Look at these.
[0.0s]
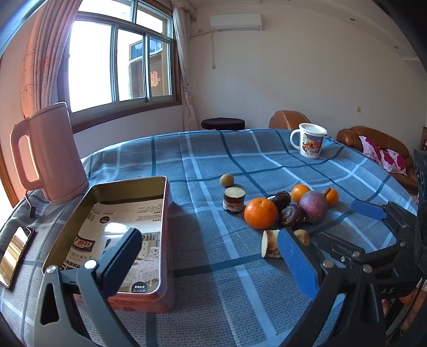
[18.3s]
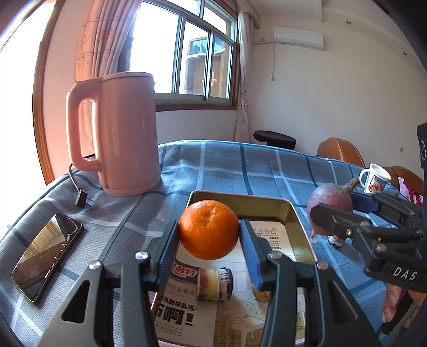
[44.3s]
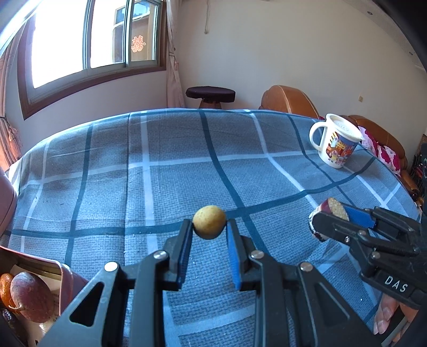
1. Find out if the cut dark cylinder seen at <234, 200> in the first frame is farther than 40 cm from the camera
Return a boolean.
false
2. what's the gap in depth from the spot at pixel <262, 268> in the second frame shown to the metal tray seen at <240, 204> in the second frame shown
The metal tray seen at <240, 204> in the second frame shown is farther by 16.9 cm.
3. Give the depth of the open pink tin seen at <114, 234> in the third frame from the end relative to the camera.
Around 20.5 cm.
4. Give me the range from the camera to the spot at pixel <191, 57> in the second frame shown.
Somewhere near 131.5 cm.
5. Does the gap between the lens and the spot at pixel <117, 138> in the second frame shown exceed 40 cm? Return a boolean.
false
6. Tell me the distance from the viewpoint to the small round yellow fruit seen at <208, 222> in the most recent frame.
11.2 cm or so.
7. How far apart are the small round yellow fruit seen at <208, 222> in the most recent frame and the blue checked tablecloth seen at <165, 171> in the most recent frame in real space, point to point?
It's about 13.2 cm.
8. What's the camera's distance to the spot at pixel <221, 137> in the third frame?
About 27.4 cm.
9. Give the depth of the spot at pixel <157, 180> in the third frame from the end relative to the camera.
Estimated at 26.6 cm.
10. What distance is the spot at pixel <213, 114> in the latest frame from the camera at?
28.0 cm, roughly.
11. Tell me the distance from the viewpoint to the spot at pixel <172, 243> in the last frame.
9.3 cm, roughly.
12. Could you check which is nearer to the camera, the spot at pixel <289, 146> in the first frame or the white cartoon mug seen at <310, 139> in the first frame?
I'd say the white cartoon mug seen at <310, 139> in the first frame.
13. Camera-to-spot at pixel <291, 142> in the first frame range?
Maybe 48.9 cm.
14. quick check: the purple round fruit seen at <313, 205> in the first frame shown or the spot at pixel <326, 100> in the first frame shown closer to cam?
The purple round fruit seen at <313, 205> in the first frame shown, I think.
